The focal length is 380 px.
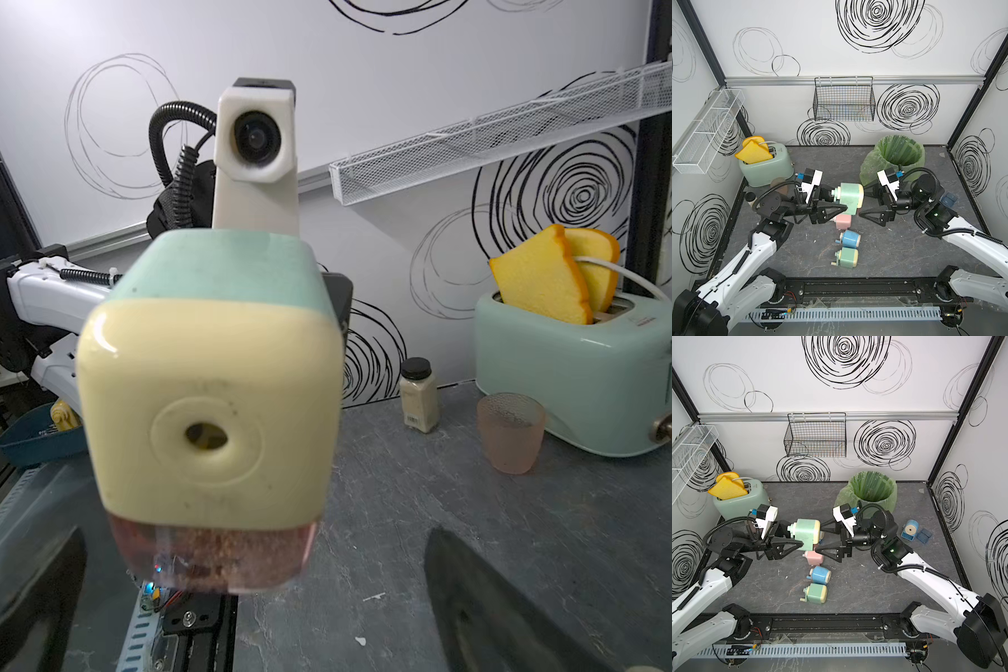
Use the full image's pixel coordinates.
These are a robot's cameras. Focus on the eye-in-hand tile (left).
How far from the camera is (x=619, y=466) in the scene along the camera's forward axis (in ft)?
1.799

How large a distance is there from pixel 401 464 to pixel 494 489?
118 mm

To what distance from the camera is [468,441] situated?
615 mm

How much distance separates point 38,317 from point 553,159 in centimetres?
77.3

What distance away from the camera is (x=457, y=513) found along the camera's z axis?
0.512 metres

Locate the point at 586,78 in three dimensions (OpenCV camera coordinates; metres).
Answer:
(0.359, -0.357, 0.651)

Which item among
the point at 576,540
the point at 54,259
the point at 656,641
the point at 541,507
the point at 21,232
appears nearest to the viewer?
the point at 54,259

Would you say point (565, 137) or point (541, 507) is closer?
point (541, 507)

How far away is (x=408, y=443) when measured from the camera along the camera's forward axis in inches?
24.66

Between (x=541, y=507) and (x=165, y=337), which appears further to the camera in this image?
(x=541, y=507)

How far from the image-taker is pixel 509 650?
7.7 cm

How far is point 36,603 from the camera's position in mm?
64

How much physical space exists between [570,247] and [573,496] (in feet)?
0.939

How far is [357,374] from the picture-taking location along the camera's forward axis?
2.577ft

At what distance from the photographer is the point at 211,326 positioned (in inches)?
2.48

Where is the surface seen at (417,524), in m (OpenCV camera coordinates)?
(0.095, 0.219, 0.505)

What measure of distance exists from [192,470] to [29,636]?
46mm
